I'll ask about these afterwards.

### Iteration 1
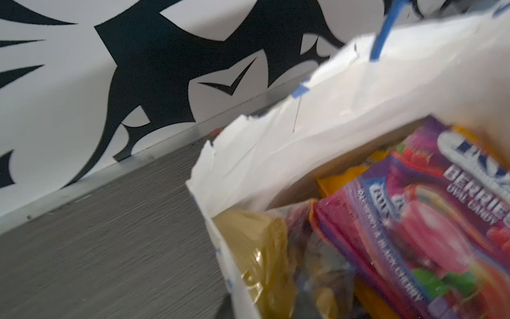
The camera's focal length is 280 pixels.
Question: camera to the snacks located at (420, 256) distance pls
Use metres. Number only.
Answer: 0.190

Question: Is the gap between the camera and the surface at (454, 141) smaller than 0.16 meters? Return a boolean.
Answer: False

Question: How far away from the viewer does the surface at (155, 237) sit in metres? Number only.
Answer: 0.352


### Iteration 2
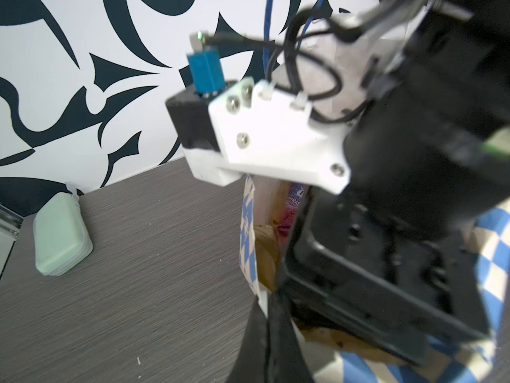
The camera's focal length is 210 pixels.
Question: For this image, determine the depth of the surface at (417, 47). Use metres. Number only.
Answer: 0.058


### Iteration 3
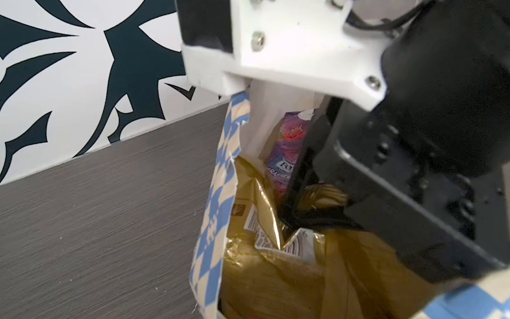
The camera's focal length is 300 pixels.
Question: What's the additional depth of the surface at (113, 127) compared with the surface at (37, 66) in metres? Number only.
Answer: 0.119

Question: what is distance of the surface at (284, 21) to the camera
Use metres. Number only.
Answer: 0.124

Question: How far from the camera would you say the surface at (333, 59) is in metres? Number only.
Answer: 0.117


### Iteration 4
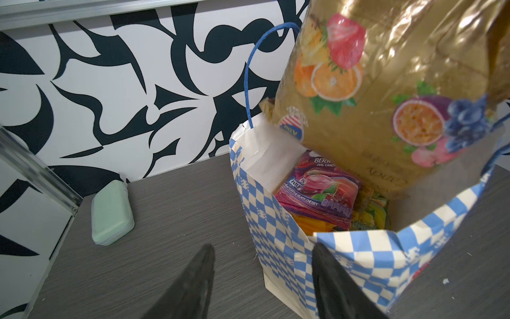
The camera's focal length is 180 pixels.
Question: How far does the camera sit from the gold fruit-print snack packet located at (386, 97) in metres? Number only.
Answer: 0.138

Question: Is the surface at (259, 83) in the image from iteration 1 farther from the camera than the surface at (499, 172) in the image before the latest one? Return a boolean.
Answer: True

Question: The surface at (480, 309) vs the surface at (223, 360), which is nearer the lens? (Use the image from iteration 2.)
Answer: surface at (480, 309)


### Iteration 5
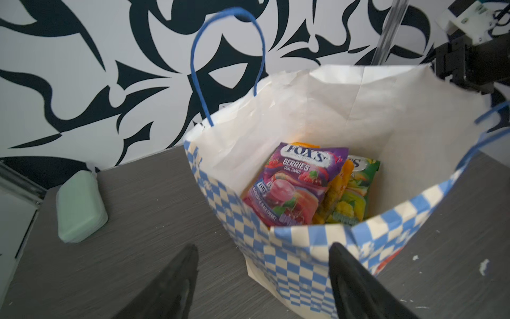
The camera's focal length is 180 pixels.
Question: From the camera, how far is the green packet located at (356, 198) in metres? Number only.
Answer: 0.301

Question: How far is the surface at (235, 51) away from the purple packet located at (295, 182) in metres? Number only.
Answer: 0.395

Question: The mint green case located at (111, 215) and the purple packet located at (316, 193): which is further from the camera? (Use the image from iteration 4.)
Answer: mint green case

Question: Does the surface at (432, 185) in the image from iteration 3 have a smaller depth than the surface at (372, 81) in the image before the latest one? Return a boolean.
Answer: True


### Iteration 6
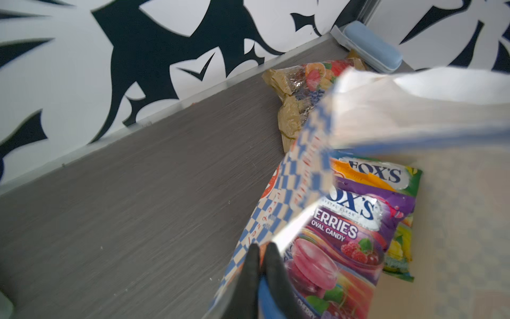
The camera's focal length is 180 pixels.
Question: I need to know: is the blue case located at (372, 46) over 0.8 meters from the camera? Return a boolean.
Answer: False

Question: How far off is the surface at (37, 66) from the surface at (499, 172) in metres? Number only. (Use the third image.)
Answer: 0.558

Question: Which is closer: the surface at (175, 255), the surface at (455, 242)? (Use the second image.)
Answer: surface at (455, 242)

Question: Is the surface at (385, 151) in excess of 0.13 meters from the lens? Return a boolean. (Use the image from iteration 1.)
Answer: True

